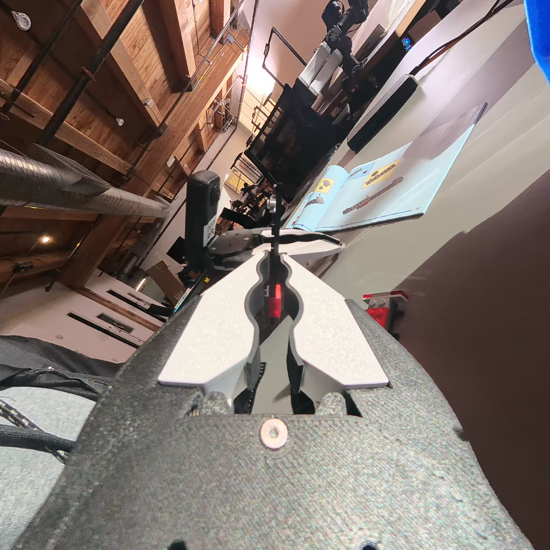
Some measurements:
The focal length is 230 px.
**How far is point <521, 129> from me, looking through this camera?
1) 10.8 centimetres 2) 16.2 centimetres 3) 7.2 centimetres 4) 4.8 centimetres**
2) 16.2 centimetres

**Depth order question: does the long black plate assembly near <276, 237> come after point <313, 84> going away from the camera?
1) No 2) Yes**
1) No

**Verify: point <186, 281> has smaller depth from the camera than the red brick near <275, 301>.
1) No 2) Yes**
1) No

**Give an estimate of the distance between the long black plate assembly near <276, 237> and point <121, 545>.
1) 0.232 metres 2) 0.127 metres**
2) 0.127 metres

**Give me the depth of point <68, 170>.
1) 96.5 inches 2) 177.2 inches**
1) 96.5 inches

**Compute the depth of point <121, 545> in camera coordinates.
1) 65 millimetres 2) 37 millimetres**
2) 37 millimetres

